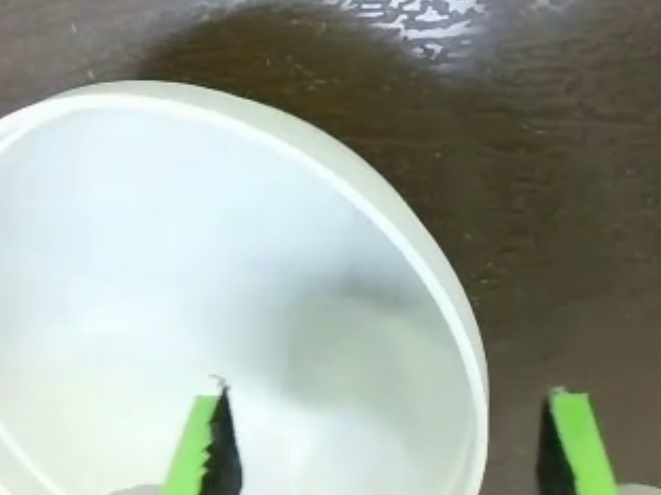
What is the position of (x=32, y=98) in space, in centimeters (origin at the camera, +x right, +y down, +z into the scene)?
(-7.3, -3.6, 17.6)

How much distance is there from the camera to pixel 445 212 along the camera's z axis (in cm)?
16.3

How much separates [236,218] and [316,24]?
0.044 m

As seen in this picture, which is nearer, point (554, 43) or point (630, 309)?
point (554, 43)

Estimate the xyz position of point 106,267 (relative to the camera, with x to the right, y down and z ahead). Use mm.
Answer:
(-50, 5, 169)

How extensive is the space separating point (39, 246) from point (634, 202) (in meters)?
0.125

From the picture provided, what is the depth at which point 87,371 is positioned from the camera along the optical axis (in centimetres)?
17.2

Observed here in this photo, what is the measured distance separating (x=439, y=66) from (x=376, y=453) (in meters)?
0.083

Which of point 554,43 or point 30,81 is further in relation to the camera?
point 30,81

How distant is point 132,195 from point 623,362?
116 millimetres

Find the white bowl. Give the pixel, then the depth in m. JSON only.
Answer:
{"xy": [181, 307], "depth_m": 0.177}

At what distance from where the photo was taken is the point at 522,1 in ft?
0.460

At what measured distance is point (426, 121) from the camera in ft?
0.509

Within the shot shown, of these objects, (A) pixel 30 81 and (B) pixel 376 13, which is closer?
(B) pixel 376 13

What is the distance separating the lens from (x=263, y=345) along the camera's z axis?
0.177m

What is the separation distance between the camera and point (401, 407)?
0.526 ft

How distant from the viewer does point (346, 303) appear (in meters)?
0.165

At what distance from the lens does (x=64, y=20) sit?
0.540 feet
